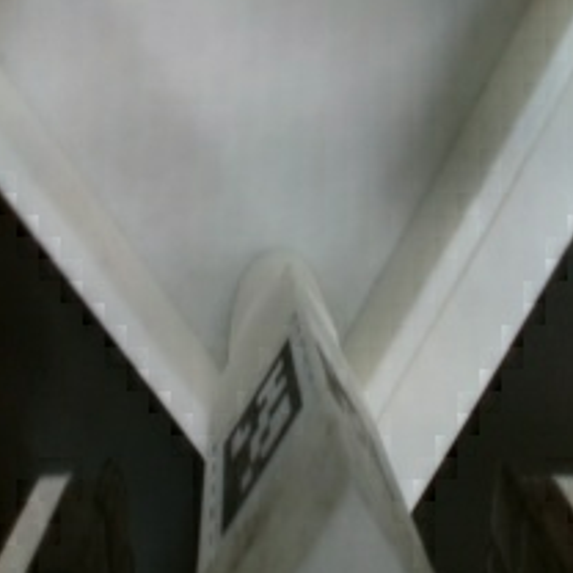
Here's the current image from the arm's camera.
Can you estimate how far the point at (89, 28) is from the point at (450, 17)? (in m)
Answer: 0.112
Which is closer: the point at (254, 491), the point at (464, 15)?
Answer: point at (254, 491)
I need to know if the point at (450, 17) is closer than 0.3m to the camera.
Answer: Yes
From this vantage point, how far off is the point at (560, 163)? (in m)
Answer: 0.123
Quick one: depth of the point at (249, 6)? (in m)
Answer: 0.133
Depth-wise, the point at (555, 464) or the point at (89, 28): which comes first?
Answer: point at (89, 28)
